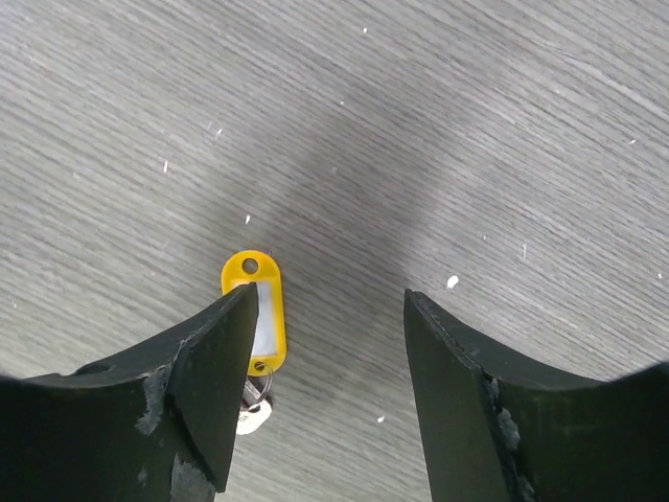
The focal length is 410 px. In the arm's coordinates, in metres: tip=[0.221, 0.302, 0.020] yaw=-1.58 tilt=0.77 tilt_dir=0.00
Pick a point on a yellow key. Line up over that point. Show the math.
Yellow key: pixel (249, 266)
Spot straight below the gripper: (328, 296)
Error right in the picture: about -0.029 m
Error up in the picture: about 0.012 m
Picture right, in the arm's axes = (cos(yaw), sin(yaw)) = (cos(-1.58), sin(-1.58)) = (-0.009, -1.000)
Picture up, in the arm's axes = (-sin(yaw), cos(yaw)) = (1.000, -0.009)
Move = error right * picture right + error up * picture up = -0.029 * (-0.009, -1.000) + 0.012 * (1.000, -0.009) = (0.012, 0.029) m
Target = tip + move = (0.221, 0.302) + (0.012, 0.029) = (0.233, 0.331) m
Length of the move = sqrt(0.012^2 + 0.029^2) = 0.031 m
Lined up already (within 0.02 m)? 0.031 >= 0.02, so no
